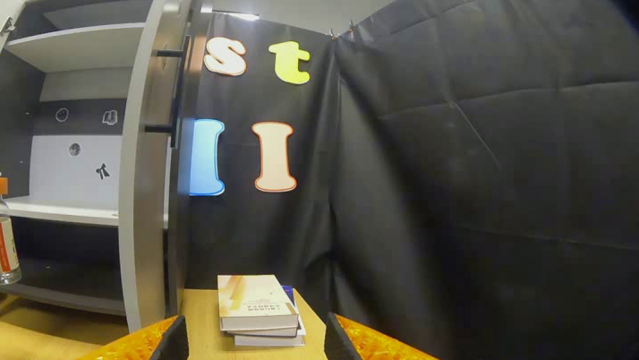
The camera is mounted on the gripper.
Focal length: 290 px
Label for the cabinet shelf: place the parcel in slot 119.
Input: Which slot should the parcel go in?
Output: Slot 119
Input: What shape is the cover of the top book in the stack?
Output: The cover of the top book is rectangular.
Input: Let me know the depth of the open cabinet seen at (77, 50). Round it.
Output: 47cm.
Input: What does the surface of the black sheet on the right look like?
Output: The black sheet has creases and wrinkles across it.
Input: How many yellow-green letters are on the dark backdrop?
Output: There is one yellow-green letter on the dark backdrop.
Input: I want to know how far the books seen at (256, 308) is from the camera. Round it.
Output: 61cm.
